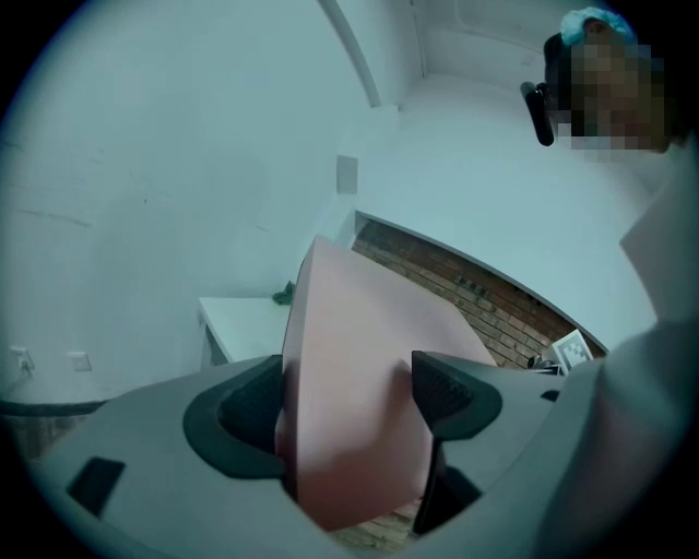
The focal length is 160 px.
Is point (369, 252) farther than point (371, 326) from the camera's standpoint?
Yes

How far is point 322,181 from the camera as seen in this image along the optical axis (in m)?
0.865

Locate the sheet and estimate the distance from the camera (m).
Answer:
(351,351), 0.088 m

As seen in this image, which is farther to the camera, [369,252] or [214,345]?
[369,252]

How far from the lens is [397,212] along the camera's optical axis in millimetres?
903

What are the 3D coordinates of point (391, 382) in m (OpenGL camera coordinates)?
(0.025, -0.060, -0.084)

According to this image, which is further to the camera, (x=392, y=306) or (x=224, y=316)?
(x=224, y=316)

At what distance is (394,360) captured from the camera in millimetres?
94

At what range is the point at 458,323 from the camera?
15.8 cm

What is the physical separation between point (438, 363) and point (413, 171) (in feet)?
3.701

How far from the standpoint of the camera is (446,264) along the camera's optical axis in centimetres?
90.8

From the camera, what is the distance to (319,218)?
0.980 meters

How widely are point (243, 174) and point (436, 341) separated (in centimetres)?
76.3

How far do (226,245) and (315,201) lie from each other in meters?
0.531

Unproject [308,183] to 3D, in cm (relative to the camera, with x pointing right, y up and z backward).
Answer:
(-20.8, 50.2, -79.7)

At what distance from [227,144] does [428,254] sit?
1.116 meters

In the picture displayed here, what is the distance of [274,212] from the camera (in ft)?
2.349

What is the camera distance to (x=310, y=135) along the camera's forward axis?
0.649 metres
